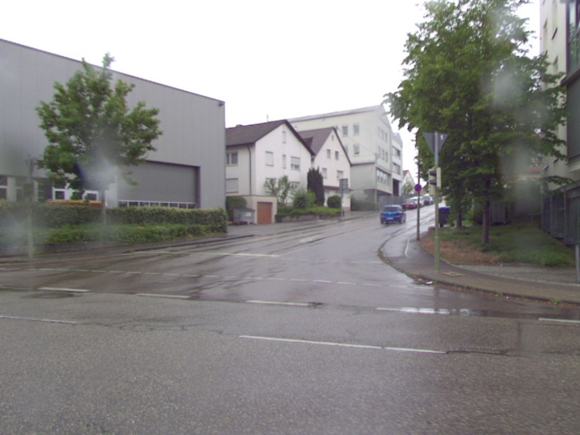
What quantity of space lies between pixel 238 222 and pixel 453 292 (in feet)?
118

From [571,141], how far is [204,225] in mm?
21172

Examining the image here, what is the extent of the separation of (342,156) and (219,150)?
1288 inches

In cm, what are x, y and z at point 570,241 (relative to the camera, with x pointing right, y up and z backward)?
(1116, -92, -2015)

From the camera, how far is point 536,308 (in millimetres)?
10972

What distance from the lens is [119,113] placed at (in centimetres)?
2765

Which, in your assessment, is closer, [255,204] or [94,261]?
[94,261]

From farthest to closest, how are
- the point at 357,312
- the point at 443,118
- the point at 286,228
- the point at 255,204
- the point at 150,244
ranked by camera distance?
1. the point at 255,204
2. the point at 286,228
3. the point at 150,244
4. the point at 443,118
5. the point at 357,312

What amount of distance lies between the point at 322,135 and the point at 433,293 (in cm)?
6401

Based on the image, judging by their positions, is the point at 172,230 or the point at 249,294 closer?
the point at 249,294

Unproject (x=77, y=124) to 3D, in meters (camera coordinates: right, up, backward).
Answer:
(-9.53, 4.07, -24.64)

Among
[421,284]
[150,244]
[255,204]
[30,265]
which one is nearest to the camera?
[421,284]

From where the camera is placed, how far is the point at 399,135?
94.2 feet

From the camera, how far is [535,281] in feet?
46.3

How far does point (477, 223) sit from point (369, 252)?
9.50m

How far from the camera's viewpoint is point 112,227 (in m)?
28.3

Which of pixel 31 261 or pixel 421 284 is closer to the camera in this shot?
pixel 421 284

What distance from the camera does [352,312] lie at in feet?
33.0

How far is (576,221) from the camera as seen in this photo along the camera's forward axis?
19363mm

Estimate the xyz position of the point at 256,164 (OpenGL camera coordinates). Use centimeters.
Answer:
(-333, 523, -5441)

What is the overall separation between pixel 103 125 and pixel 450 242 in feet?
54.2

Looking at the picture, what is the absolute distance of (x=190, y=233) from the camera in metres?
30.8

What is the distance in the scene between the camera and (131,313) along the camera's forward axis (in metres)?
10.4
